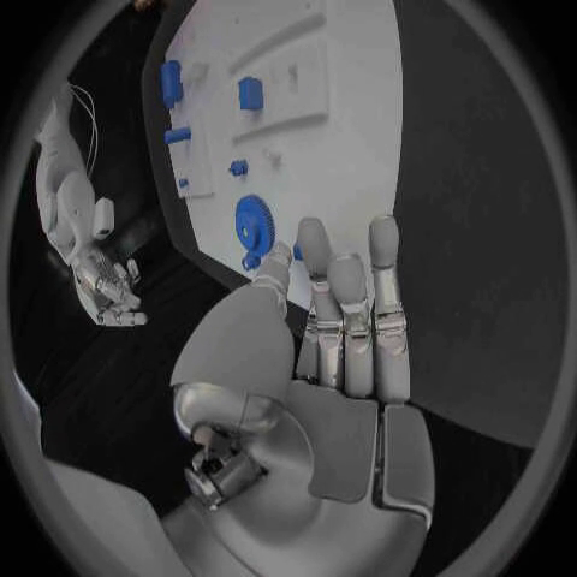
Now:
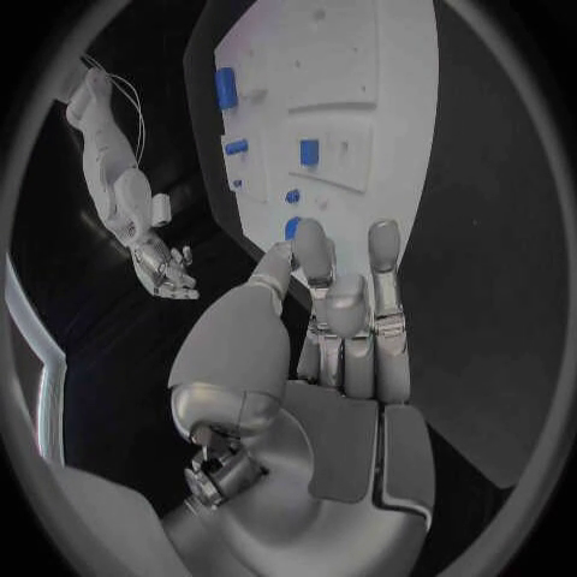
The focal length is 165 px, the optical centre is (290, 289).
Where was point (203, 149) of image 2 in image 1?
[156, 165]
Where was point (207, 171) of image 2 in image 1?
[160, 189]
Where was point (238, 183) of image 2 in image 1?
[184, 182]
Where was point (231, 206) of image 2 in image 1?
[183, 217]
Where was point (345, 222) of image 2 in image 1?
[307, 171]
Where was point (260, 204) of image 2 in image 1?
[208, 200]
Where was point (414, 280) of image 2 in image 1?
[415, 219]
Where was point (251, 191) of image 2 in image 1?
[198, 187]
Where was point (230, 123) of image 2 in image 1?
[176, 118]
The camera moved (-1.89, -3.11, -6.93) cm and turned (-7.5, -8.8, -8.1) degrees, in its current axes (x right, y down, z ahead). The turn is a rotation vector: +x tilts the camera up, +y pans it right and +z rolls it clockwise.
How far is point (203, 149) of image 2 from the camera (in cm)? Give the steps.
Same point in image 1: (156, 165)
Lens distortion: too large to triangulate
Depth by eye: about 42.1 cm
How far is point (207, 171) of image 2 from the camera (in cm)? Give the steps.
Same point in image 1: (160, 189)
Lens distortion: too large to triangulate
Depth by eye: about 47.4 cm
